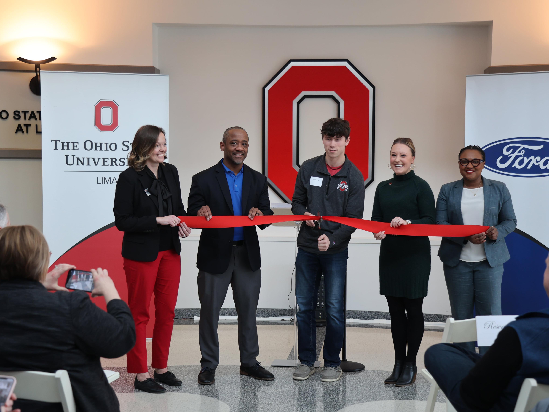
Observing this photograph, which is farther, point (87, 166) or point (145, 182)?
point (87, 166)

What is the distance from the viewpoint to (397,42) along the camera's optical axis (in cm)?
572

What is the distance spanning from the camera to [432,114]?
5.69 m

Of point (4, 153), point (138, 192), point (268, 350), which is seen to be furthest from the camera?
point (4, 153)

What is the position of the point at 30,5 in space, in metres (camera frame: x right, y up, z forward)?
(-2.60, 2.14, 5.50)

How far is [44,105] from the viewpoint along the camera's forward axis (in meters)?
5.01

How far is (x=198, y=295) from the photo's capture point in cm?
394

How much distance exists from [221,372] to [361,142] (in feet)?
9.96

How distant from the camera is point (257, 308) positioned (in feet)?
19.6

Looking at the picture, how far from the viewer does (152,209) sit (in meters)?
3.61

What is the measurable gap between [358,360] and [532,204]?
7.27 ft

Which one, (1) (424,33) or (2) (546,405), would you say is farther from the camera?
(1) (424,33)

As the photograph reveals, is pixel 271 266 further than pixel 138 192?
Yes

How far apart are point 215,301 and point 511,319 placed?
2.16 m

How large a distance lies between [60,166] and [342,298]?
10.0 feet

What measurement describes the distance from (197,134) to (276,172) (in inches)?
40.4

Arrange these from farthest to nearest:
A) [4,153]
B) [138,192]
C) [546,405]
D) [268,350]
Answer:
[4,153] > [268,350] > [138,192] > [546,405]

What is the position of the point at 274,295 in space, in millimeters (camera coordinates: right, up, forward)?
(-4, -1029, 5886)

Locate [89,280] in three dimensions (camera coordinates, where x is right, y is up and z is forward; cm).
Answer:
(-72, -29, 200)

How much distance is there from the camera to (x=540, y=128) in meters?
4.76

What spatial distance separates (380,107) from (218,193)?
9.04 feet

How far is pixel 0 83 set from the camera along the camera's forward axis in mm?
5535

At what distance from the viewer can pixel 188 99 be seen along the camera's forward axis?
594cm
